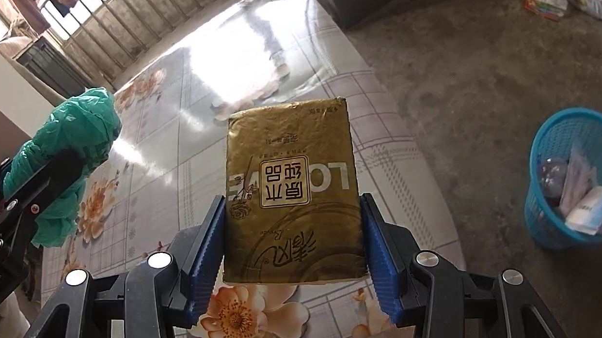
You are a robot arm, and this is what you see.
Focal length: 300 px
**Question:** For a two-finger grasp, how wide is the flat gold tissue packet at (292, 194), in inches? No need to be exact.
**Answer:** 2 in.

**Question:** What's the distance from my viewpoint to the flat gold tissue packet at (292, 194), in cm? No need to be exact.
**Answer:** 11 cm.

